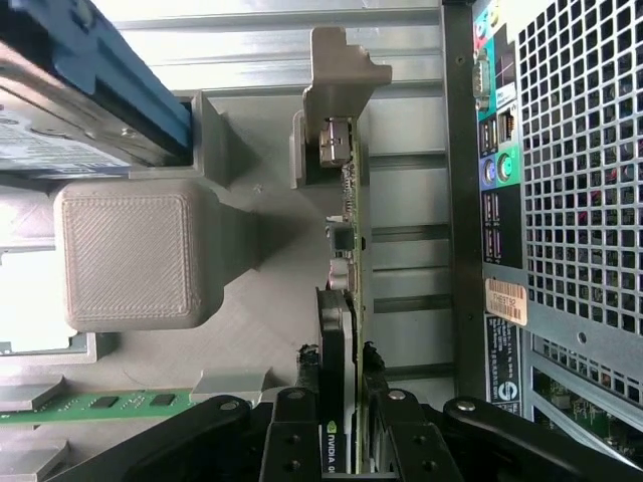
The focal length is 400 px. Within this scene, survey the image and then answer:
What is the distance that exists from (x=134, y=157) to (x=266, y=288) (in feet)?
0.314

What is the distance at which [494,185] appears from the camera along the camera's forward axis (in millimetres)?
190

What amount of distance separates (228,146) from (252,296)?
8.3 centimetres

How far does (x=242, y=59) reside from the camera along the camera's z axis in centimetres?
21.7

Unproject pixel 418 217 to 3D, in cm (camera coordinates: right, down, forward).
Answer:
(5.5, -1.6, 22.3)

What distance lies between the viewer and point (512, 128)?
0.568 feet

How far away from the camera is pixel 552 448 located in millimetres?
84

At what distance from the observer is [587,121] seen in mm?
128

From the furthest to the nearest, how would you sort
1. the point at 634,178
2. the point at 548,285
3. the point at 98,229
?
the point at 548,285
the point at 634,178
the point at 98,229

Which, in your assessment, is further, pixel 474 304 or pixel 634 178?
pixel 474 304

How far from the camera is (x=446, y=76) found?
0.673ft

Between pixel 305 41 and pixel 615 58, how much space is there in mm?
151

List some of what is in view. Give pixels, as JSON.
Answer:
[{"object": "grey printed holder", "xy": [229, 388]}, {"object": "gpu", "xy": [342, 251]}]

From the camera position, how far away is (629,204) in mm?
113

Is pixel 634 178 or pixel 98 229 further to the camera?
pixel 634 178

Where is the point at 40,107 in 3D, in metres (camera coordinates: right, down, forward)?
(-0.069, -0.034, 0.097)

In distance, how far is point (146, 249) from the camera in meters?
0.074

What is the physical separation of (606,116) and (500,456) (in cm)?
10.5
